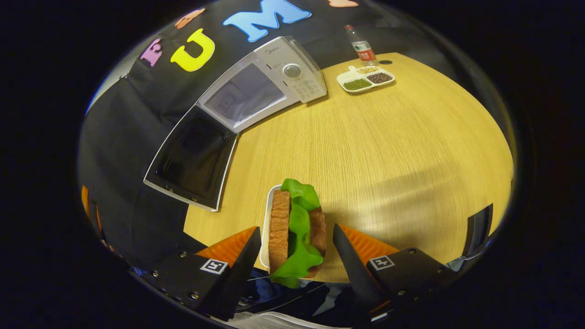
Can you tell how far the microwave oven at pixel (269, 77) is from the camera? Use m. 0.327 m
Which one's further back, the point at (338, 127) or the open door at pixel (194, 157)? The open door at pixel (194, 157)
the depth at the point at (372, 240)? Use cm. 9.8 cm
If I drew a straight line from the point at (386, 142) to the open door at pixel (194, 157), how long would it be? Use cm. 48.7 cm
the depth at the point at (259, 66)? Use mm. 291 mm
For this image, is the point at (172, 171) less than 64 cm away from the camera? Yes
